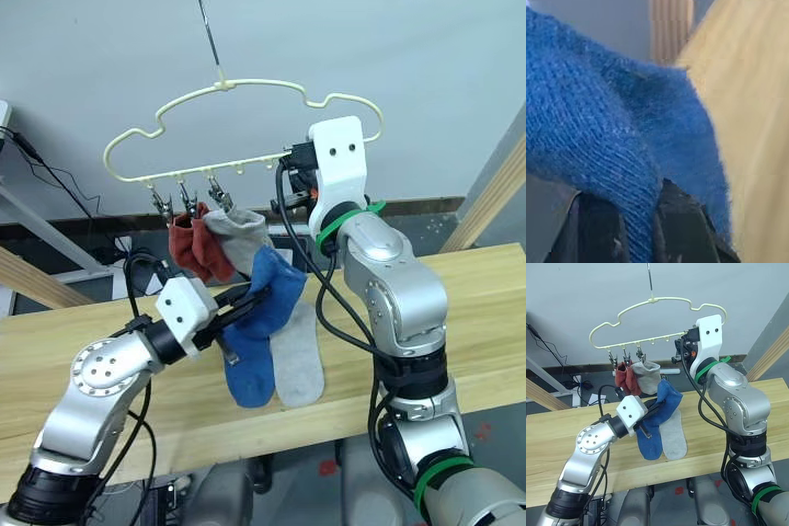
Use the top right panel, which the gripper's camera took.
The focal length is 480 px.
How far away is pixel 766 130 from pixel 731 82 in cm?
6.6

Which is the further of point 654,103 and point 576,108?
point 654,103

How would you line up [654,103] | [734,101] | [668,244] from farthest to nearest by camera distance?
1. [734,101]
2. [654,103]
3. [668,244]

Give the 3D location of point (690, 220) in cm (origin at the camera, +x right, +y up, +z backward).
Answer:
(0.5, -1.4, -7.4)

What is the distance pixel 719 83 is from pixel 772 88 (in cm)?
4.3

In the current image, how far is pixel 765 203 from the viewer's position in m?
0.33

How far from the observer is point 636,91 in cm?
12.2

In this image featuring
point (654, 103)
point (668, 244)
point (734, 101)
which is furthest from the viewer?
point (734, 101)

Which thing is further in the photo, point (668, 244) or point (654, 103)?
point (654, 103)

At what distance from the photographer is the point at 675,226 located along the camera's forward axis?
2.86 inches

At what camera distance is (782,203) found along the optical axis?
0.33 metres

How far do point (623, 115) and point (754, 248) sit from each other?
23.3cm

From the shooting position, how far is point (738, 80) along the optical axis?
1.397 feet

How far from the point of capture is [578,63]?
96 millimetres

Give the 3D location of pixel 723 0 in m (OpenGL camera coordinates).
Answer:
(0.070, 0.143, -0.542)

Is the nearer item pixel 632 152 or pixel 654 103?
pixel 632 152

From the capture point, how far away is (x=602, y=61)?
109 millimetres

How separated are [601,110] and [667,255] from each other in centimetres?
3.0

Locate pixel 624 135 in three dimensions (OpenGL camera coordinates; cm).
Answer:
(-0.6, -0.1, -8.3)

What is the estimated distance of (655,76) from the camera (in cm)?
12.9

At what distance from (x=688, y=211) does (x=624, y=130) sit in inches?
0.71

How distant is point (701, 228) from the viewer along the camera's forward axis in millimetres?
73
